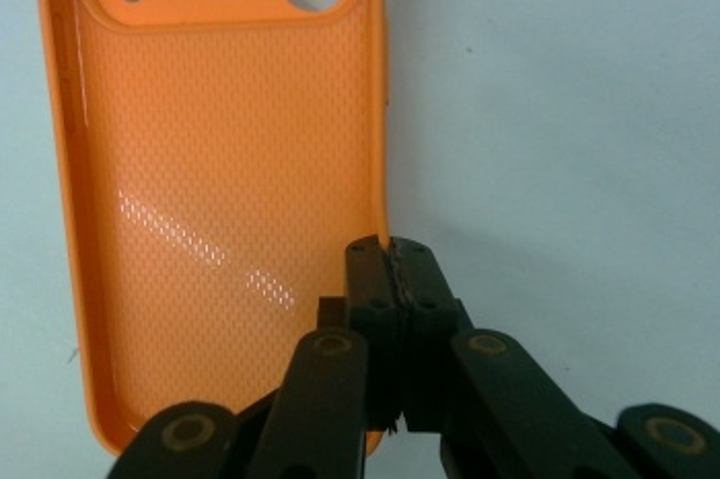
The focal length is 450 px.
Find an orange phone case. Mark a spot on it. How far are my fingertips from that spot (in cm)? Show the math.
Where the fingertips would meet: at (382, 272), depth ≈ 11.2 cm
Orange phone case: at (219, 97), depth ≈ 8.8 cm
Ahead = object depth - fingertip depth = 8.8 - 11.2 = -2.4 cm
Right of the fingertips ≈ -3.4 cm
Down from the fingertips ≈ -3.6 cm
Straight-line distance = √(ahead² + right² + down²) = √((-2.4)² + (-3.4)² + (-3.6)²) = 5.5 cm
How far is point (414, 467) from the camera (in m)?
0.123
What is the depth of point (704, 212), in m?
0.111
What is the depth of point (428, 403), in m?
0.073
